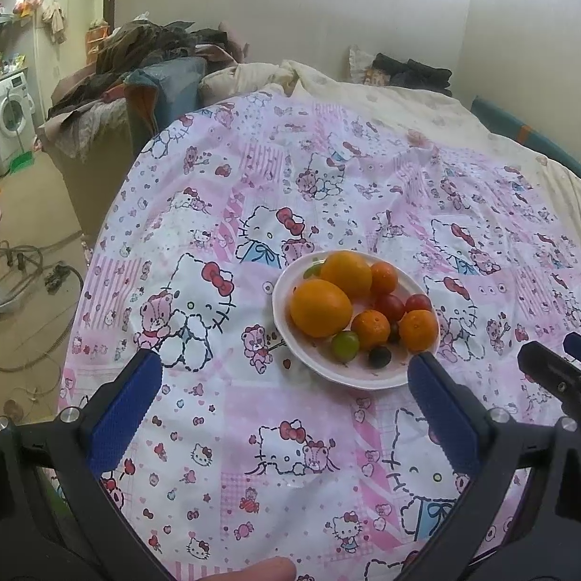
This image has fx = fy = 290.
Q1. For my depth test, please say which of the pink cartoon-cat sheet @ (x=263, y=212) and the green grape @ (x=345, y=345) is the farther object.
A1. pink cartoon-cat sheet

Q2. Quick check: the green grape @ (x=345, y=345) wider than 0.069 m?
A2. no

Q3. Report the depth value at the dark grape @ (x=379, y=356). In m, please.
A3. 0.279

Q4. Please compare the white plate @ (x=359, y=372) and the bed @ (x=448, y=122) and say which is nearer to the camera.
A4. white plate

